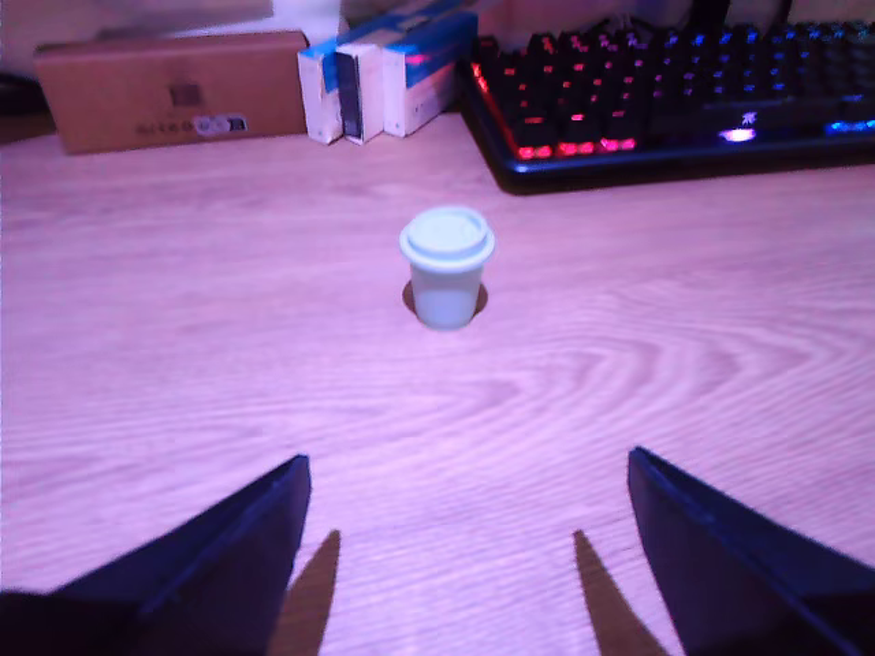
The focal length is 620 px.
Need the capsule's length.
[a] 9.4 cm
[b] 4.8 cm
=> [b] 4.8 cm
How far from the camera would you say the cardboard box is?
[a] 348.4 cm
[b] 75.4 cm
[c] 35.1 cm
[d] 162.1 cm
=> [c] 35.1 cm
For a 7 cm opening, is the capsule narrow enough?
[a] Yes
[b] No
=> [a] Yes
